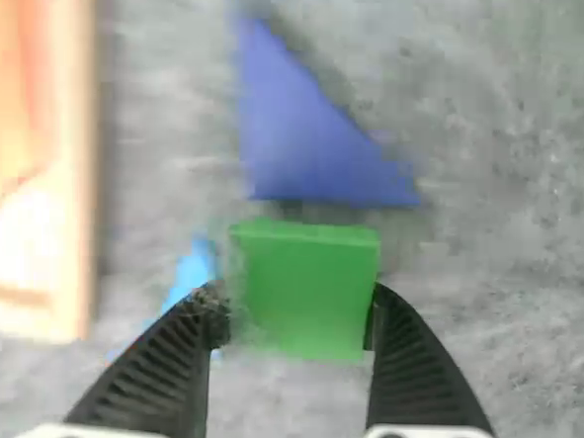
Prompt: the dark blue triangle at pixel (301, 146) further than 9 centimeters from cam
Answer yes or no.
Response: yes

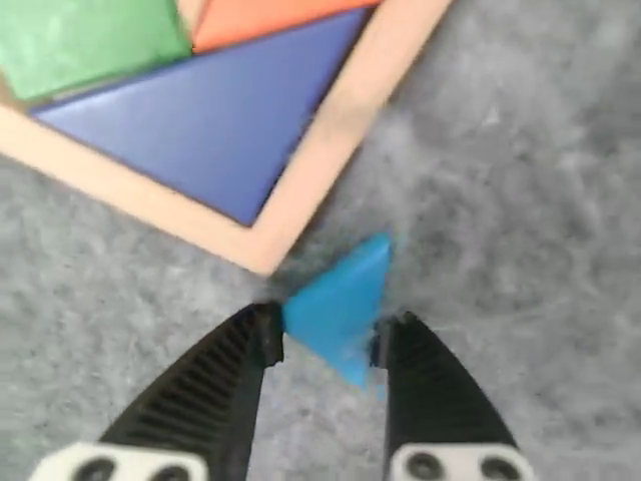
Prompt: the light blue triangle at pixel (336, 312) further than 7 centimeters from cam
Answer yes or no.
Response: yes

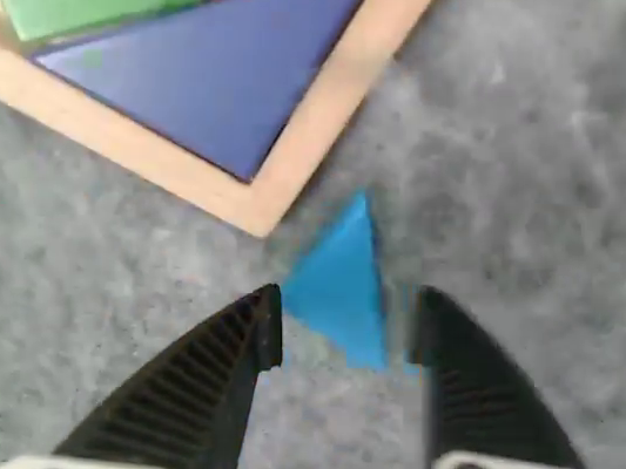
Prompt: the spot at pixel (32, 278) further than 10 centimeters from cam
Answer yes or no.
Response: yes

